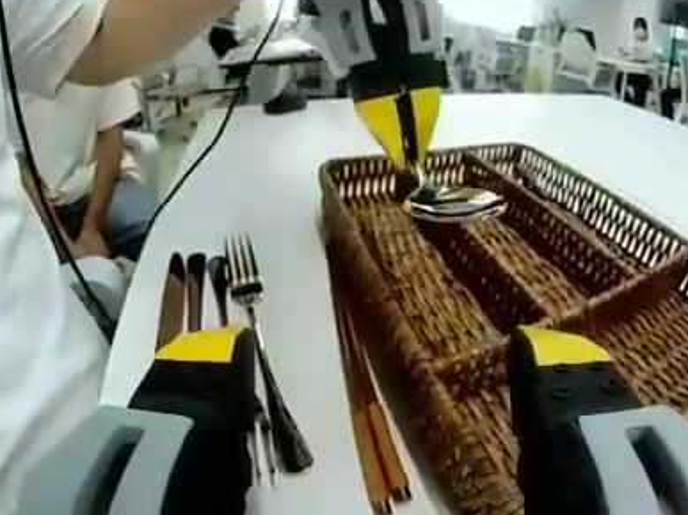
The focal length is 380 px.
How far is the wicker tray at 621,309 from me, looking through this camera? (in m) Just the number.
0.206
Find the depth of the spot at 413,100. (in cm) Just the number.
20.0
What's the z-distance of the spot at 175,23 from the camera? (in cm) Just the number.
23.7
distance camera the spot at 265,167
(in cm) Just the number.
49.0
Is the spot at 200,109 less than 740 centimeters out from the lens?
Yes.
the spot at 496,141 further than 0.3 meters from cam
Yes.
